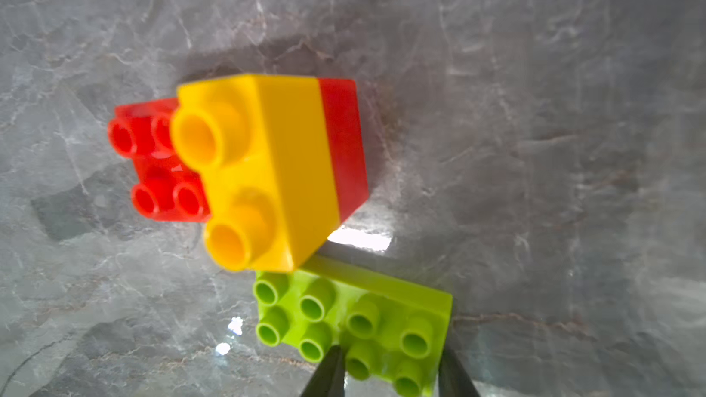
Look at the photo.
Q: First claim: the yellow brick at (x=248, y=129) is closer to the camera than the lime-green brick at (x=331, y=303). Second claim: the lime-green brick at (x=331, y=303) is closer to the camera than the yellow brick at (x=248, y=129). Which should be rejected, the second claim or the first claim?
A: the second claim
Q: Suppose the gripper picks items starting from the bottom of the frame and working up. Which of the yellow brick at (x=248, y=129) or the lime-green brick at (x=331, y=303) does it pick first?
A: the lime-green brick
